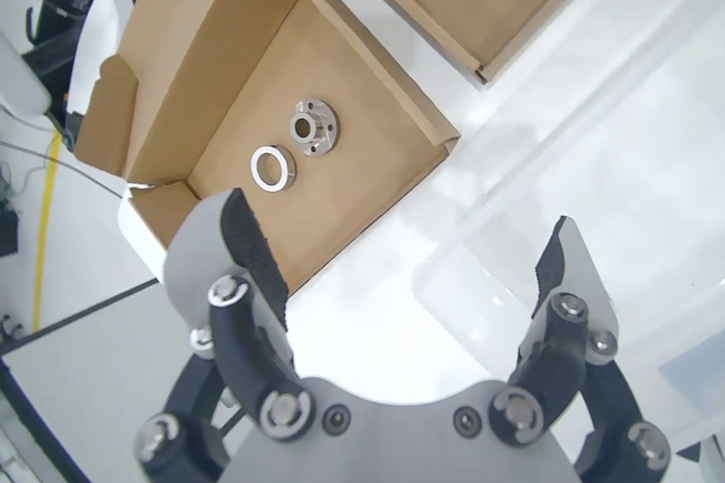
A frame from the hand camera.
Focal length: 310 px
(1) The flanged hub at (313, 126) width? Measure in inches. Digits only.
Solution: 1.9
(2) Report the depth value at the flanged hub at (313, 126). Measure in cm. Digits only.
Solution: 29.0
